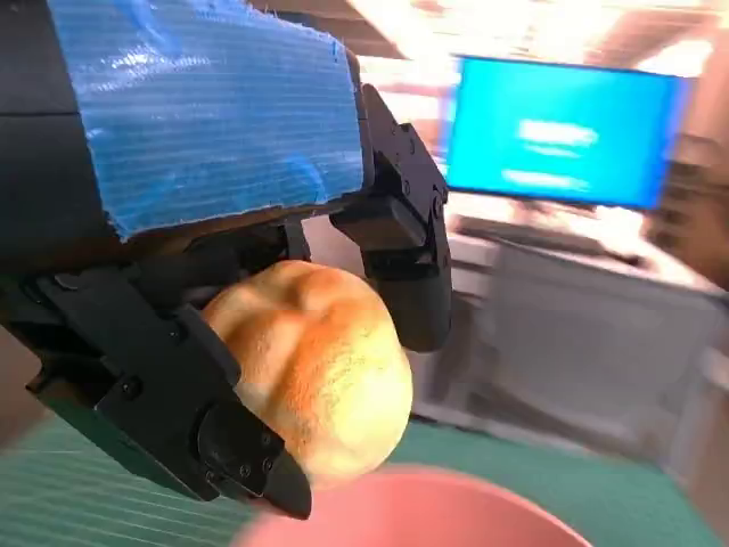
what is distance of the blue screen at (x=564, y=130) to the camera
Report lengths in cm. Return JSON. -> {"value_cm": 109.0}
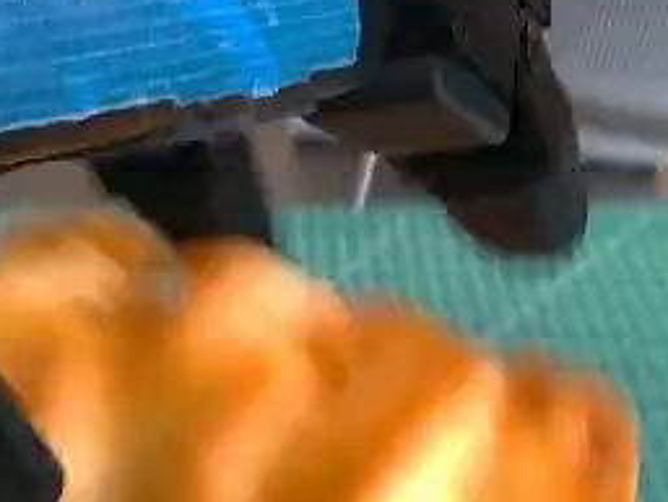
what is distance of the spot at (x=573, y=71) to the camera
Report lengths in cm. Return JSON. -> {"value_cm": 101.5}
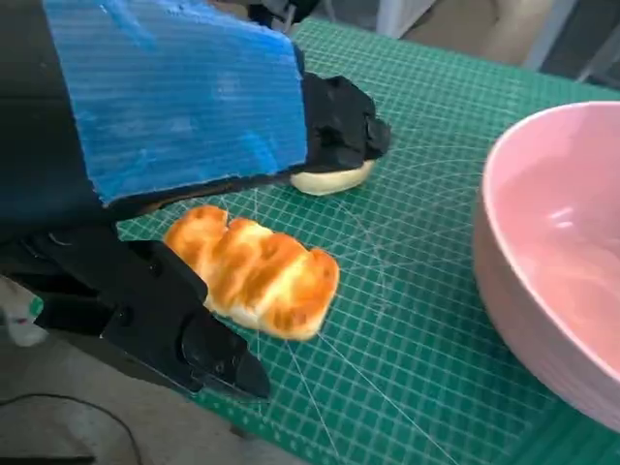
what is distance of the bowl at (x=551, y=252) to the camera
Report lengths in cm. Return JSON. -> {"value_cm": 26.4}
